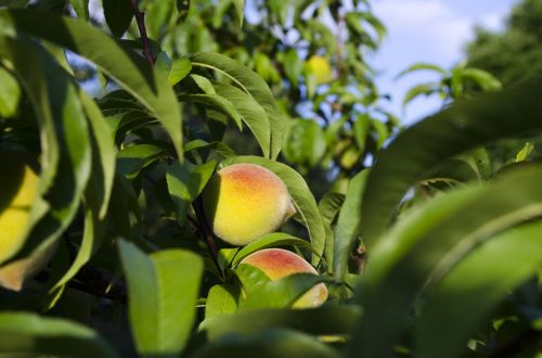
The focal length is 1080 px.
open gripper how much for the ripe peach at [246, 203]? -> I'd put it at 2 in.
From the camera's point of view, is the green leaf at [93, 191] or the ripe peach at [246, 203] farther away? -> The ripe peach is further away.
